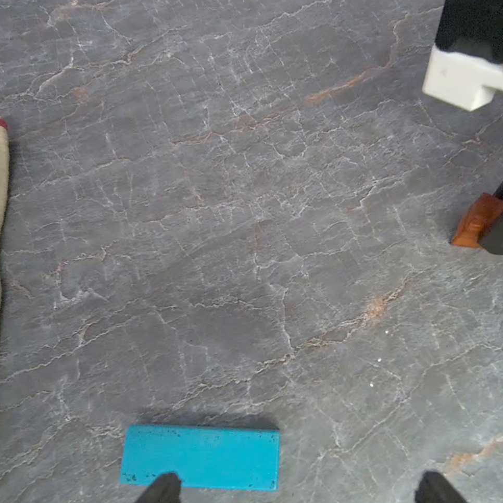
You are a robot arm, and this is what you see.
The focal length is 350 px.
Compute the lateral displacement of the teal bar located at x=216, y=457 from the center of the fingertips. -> 4.4 cm to the left
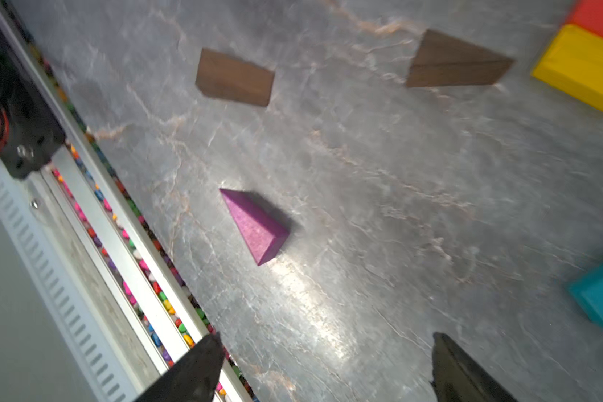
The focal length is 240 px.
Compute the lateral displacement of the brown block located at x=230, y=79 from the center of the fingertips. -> 7.7 cm to the left
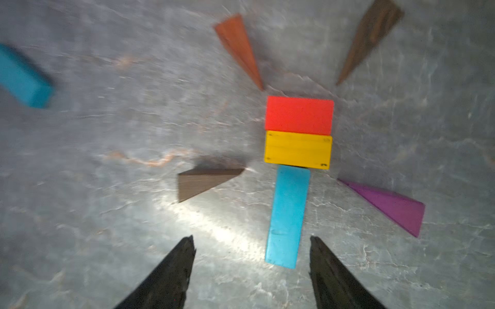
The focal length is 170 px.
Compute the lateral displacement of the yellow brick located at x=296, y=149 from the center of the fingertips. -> 4.4 cm to the right
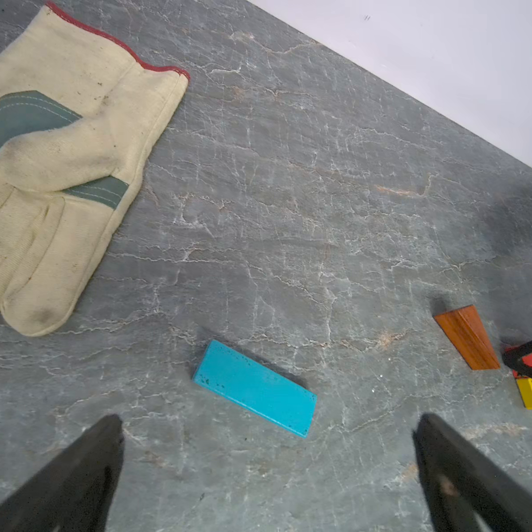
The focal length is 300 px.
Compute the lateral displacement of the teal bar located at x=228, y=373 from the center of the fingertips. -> 2.4 cm to the left
